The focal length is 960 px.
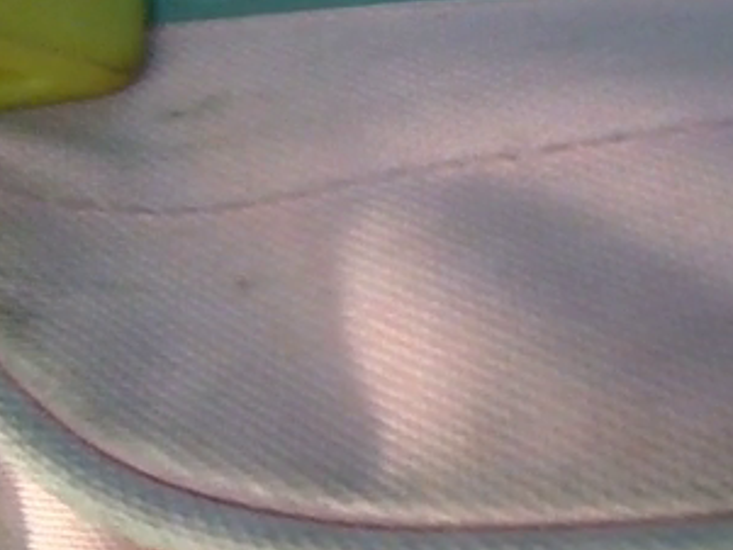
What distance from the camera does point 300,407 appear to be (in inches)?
2.71

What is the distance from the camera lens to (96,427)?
7.1 centimetres

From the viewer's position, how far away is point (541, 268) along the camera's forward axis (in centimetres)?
6.8

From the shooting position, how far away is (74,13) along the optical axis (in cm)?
7.5

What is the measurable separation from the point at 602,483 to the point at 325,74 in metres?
0.040

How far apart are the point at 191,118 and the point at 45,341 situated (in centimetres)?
2.2

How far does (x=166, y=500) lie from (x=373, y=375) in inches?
0.66

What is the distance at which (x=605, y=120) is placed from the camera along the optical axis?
2.86 inches

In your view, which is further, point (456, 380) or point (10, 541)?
point (10, 541)

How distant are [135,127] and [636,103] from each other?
0.041m

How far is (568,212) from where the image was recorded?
0.070 meters

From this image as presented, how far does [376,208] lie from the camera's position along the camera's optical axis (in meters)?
0.074

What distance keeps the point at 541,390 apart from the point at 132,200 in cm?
3.7

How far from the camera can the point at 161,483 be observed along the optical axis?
69 mm

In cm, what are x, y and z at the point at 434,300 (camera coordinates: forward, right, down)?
(6.9, 0.5, 0.2)

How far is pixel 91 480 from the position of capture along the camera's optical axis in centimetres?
6.9

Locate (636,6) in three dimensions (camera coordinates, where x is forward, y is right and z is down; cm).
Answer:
(7.6, 2.2, -2.2)

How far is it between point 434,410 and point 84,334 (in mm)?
28

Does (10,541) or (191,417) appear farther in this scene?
(10,541)

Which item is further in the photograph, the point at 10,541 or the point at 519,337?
the point at 10,541

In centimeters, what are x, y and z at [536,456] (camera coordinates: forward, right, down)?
(6.3, 1.1, 1.2)
